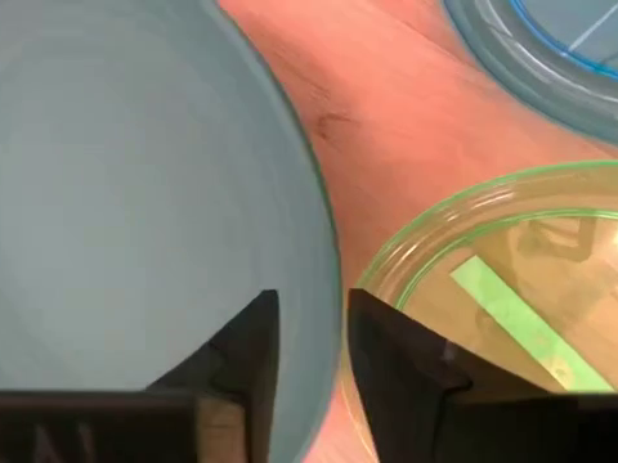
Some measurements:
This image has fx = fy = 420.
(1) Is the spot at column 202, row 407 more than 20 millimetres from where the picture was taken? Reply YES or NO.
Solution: YES
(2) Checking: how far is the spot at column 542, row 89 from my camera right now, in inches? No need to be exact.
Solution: Approximately 6 inches
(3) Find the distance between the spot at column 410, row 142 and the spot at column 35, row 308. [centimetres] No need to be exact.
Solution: Approximately 21 centimetres
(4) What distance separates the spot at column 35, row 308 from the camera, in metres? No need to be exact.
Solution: Approximately 0.21 metres
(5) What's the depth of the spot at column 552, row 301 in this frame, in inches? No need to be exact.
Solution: Approximately 6 inches
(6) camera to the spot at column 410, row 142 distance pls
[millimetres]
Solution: Approximately 155 millimetres
